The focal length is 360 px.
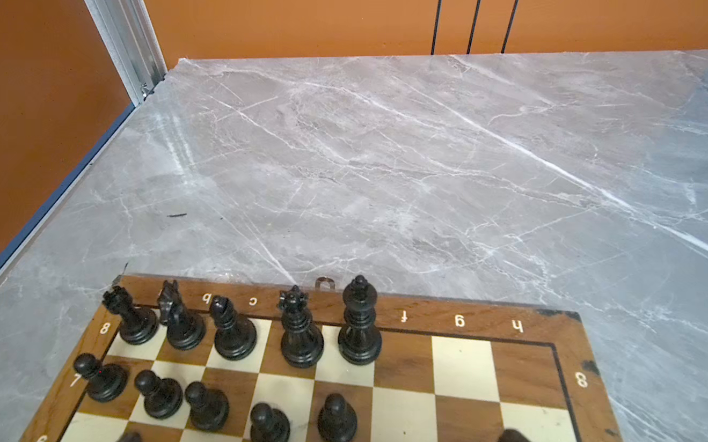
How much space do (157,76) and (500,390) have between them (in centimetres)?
47.8

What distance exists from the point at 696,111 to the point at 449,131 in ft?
0.638

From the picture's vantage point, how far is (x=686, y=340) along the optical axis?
18.5 centimetres

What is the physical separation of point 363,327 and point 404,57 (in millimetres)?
325

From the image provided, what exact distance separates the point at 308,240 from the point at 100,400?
0.133m

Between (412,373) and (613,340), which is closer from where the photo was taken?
(412,373)

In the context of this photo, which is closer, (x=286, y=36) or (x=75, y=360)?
(x=75, y=360)

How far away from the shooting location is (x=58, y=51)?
333 millimetres

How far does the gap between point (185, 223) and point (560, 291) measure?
0.766 ft

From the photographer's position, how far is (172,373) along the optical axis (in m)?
0.160

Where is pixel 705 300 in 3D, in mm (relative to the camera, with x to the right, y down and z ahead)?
(179, 39, 201)

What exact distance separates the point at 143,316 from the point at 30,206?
0.239 meters

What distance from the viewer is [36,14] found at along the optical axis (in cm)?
30.9

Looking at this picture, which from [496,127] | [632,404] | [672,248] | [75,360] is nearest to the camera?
[75,360]

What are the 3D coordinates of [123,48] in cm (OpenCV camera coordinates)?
(-26.7, -18.5, 40.5)

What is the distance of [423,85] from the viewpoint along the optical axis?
36.1 centimetres

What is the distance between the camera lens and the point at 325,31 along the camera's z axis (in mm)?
413

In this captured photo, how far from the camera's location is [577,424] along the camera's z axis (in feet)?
0.483

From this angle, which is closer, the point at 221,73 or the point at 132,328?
the point at 132,328

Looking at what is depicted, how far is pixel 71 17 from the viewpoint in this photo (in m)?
0.346

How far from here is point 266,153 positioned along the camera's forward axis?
0.961 feet

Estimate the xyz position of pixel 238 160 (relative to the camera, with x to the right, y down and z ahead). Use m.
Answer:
(-0.095, -0.046, 0.288)

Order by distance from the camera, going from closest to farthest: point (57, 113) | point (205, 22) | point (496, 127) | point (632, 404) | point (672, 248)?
point (632, 404), point (672, 248), point (496, 127), point (57, 113), point (205, 22)
